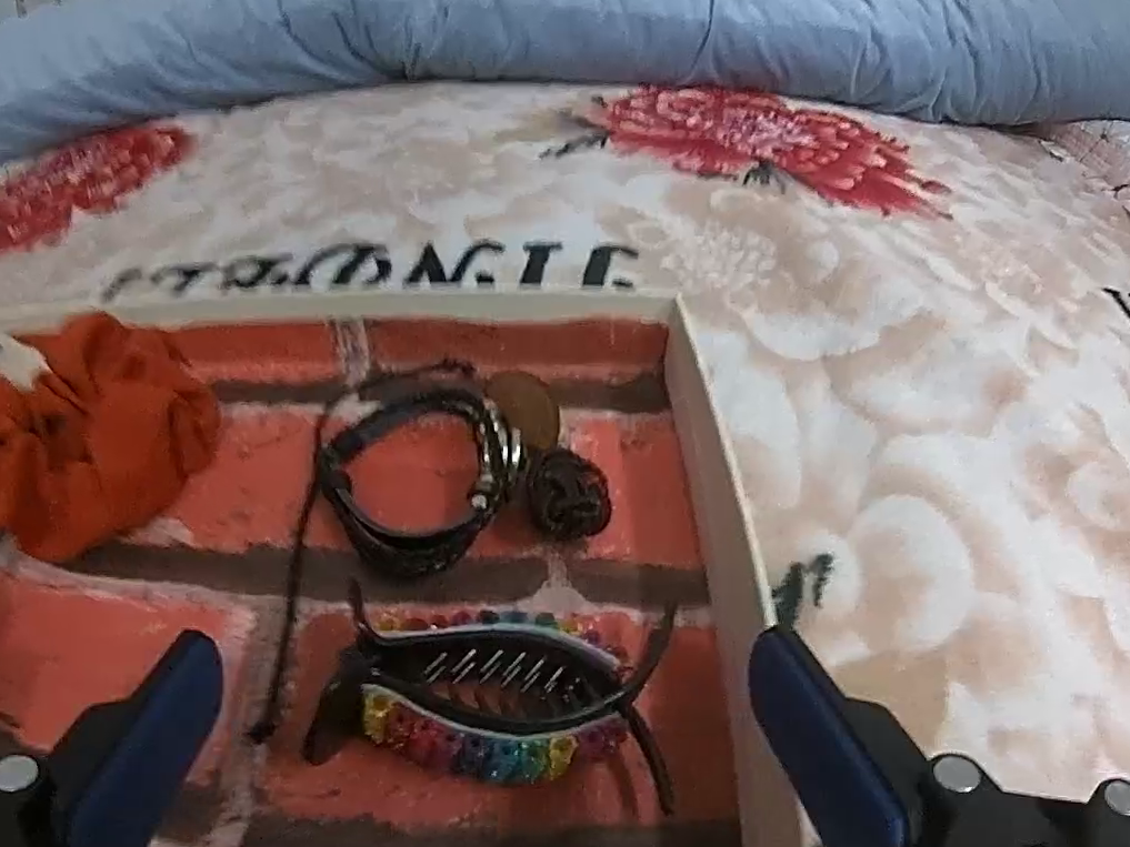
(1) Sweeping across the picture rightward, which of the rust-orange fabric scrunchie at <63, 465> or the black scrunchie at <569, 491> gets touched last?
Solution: the black scrunchie
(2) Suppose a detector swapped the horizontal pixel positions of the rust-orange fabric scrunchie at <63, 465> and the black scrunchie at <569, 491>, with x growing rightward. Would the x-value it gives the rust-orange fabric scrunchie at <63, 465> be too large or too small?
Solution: too large
